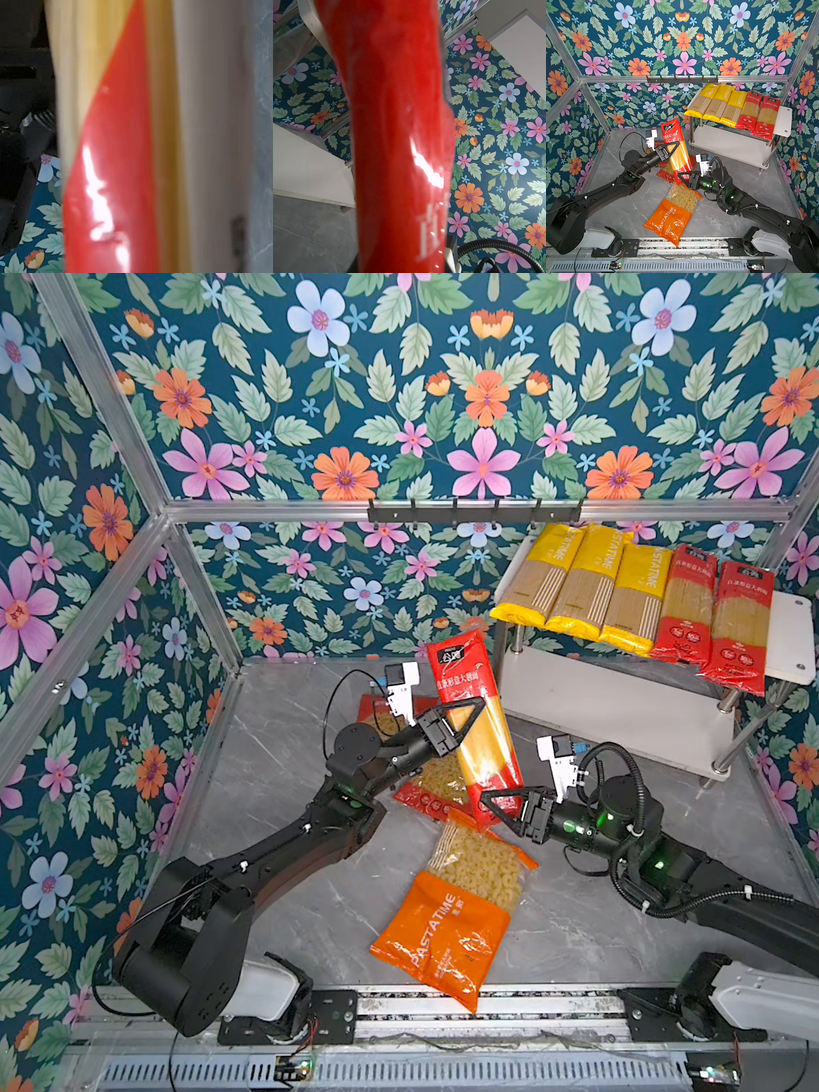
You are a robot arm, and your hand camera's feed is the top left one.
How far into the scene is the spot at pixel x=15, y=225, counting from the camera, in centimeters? 23.7 cm
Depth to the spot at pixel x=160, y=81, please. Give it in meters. 0.052 m
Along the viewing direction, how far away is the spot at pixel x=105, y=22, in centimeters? 5.3 cm
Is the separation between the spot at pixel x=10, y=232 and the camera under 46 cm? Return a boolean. true
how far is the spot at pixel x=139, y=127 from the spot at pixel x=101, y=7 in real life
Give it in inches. 0.7 in
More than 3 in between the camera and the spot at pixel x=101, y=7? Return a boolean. false
